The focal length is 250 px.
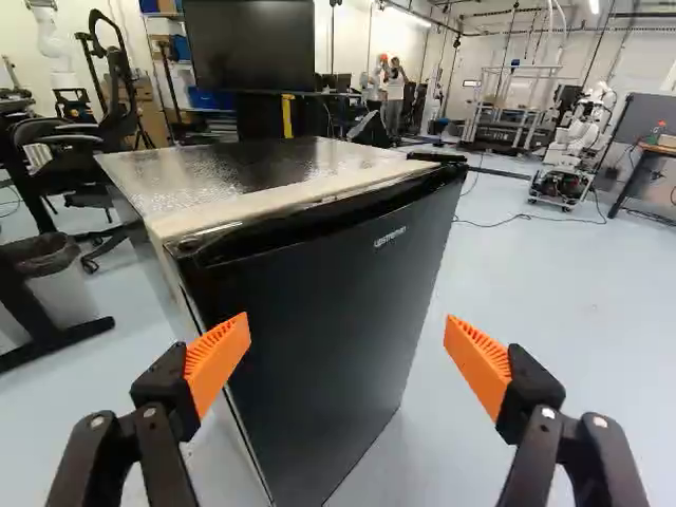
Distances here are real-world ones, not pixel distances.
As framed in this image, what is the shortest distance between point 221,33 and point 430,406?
11.153ft

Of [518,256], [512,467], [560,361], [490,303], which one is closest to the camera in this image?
[512,467]

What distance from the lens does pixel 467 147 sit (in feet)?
18.858

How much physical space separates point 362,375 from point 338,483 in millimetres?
393

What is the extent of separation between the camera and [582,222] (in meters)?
2.515

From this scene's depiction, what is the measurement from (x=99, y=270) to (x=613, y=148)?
4761 mm

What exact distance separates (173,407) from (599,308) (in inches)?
78.24

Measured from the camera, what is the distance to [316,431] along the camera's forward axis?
1.382 feet

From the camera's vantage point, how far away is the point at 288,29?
244.0 centimetres

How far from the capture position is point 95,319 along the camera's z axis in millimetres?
1024

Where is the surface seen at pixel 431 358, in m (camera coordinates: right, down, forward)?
(0.332, 0.375, 1.007)

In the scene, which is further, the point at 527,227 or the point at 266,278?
the point at 527,227

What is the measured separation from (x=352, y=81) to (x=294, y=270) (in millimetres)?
7708

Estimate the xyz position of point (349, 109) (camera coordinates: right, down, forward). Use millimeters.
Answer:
(18, -3888, 6273)

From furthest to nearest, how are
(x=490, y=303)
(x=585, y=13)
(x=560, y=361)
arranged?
1. (x=585, y=13)
2. (x=490, y=303)
3. (x=560, y=361)

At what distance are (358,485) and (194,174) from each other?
79.4cm

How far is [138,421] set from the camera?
0.098 metres

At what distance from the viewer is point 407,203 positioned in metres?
0.341

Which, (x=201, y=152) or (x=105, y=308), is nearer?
(x=201, y=152)

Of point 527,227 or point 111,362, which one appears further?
point 527,227

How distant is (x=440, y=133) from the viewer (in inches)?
294.93

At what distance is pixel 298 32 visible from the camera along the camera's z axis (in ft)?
8.210

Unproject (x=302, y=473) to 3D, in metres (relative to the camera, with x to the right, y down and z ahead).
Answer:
(-0.082, 0.377, 0.450)
